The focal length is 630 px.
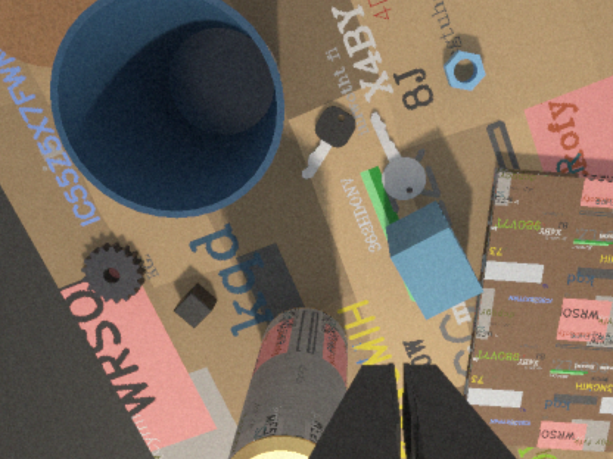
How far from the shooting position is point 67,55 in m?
0.25

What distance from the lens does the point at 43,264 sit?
0.40 meters

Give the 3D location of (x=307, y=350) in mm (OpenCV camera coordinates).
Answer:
(1, 64, 339)

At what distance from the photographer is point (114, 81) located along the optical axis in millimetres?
293

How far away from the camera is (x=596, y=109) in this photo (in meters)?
0.34

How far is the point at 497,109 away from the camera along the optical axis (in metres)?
0.35

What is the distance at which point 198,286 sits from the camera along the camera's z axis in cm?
39.0

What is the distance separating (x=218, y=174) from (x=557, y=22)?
0.654ft

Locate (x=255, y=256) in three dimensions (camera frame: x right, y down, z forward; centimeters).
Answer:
(-3.0, 1.6, 38.5)

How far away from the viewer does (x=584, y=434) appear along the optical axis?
1.295 feet

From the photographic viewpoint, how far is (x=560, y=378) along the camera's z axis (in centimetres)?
38.4
